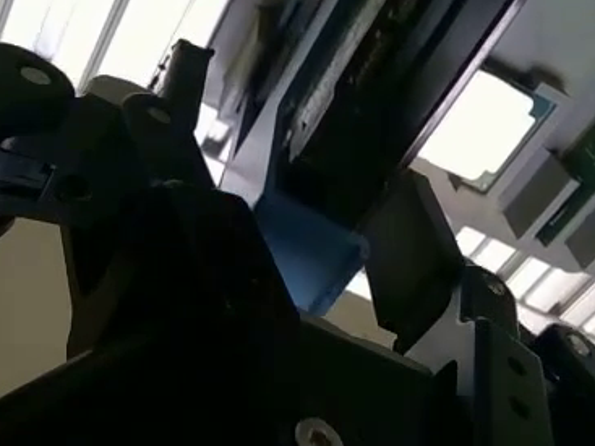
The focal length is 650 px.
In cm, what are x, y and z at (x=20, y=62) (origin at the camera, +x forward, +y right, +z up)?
(10.0, -4.5, 2.6)

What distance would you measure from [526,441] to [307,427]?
0.103 feet

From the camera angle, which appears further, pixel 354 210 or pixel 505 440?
pixel 354 210

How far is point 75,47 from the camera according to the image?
25.3 centimetres

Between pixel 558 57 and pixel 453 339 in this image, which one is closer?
pixel 453 339

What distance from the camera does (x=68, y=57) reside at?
0.26 meters

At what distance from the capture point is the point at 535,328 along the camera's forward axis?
0.35m

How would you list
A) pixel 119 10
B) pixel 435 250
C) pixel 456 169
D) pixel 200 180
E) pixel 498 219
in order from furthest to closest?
1. pixel 498 219
2. pixel 456 169
3. pixel 119 10
4. pixel 435 250
5. pixel 200 180

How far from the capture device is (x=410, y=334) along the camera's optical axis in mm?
125

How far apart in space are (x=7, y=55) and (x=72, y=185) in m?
0.02

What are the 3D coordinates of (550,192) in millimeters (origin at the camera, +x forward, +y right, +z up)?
(267, 104, 13)

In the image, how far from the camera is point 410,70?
100 mm

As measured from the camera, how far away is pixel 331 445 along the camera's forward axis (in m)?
0.07

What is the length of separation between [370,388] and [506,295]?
4.8 cm

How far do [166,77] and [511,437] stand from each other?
9.3 cm

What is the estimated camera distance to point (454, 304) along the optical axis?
116mm

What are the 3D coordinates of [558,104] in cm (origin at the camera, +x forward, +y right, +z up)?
(25.7, 10.4, 4.7)

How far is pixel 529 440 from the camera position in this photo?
8.4 cm

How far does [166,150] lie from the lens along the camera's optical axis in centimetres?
10.6

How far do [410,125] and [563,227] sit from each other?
185mm

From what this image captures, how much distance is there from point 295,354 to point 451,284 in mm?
56

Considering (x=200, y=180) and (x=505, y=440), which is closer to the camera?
(x=505, y=440)

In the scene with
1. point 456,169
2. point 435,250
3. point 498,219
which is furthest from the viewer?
point 498,219
